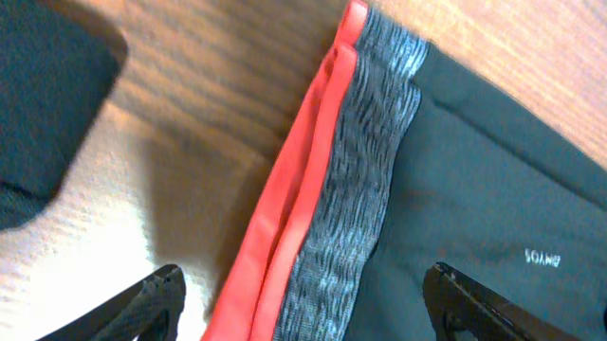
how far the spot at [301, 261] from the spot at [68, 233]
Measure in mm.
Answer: 99 millimetres
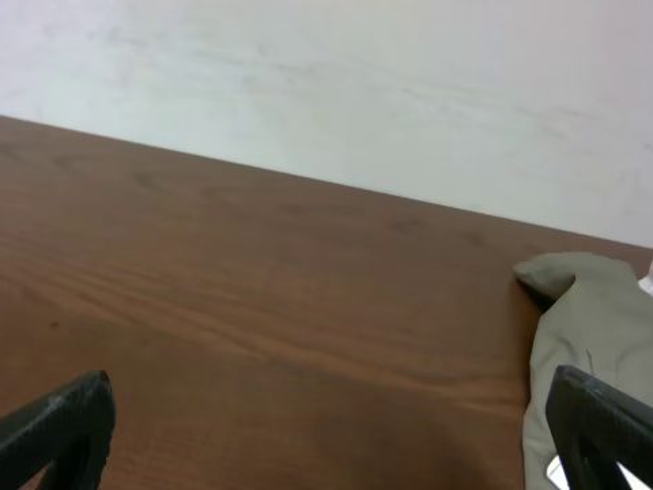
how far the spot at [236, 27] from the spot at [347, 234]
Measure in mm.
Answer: 298 millimetres
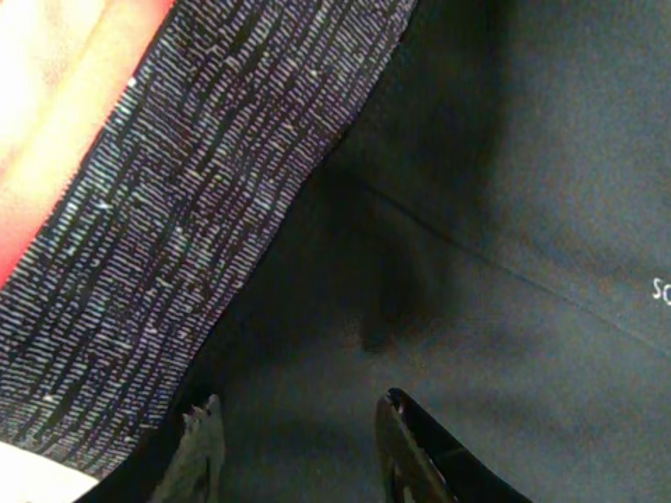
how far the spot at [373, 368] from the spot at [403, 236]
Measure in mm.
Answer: 37 millimetres
